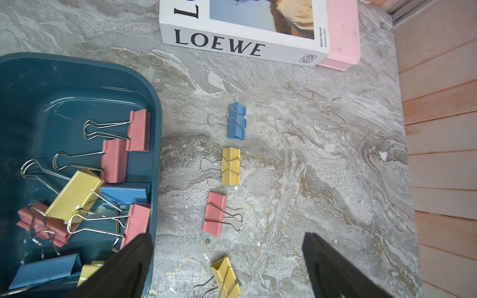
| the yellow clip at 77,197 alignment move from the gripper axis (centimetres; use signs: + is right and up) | (-16.8, -4.0) |
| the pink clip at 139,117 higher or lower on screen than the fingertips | higher |
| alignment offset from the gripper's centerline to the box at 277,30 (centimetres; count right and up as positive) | (7.4, 12.4) |
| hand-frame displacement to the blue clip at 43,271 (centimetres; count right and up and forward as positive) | (-19.5, -10.0, 3.8) |
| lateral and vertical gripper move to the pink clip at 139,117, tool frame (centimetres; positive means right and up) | (-11.9, 2.2) |
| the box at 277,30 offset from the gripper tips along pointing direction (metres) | 0.250 |
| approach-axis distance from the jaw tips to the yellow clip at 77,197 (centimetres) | 7.7 |
